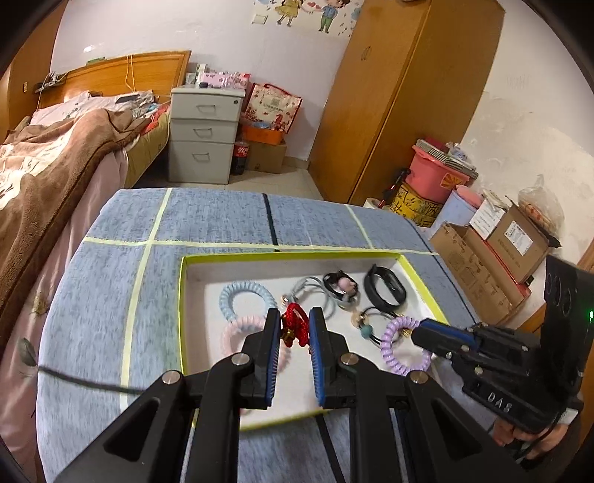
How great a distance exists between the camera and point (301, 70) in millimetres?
1225

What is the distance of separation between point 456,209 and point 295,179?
1115 mm

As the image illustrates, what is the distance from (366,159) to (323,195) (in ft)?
1.679

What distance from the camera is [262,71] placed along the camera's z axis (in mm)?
1187

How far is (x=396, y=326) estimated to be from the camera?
0.160 meters

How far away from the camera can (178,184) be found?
1.198m

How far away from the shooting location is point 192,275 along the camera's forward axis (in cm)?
20.8

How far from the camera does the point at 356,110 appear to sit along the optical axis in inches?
40.66

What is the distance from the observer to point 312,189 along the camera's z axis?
1.557 m

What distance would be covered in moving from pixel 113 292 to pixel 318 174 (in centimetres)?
154.6

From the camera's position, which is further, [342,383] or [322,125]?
[322,125]

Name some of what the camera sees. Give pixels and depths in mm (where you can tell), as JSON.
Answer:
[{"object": "red beaded cord bracelet", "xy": [295, 327]}, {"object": "tray", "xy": [181, 297], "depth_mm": 167}]

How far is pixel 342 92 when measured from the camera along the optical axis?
3.881 feet

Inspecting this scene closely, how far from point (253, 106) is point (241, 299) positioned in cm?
145.5

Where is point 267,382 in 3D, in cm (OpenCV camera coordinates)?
(-0.9, 4.1, 6.7)

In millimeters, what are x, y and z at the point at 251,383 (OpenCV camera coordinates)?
(-14, 42, 66)

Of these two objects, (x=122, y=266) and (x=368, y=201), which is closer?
(x=122, y=266)

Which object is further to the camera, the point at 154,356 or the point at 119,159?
the point at 119,159
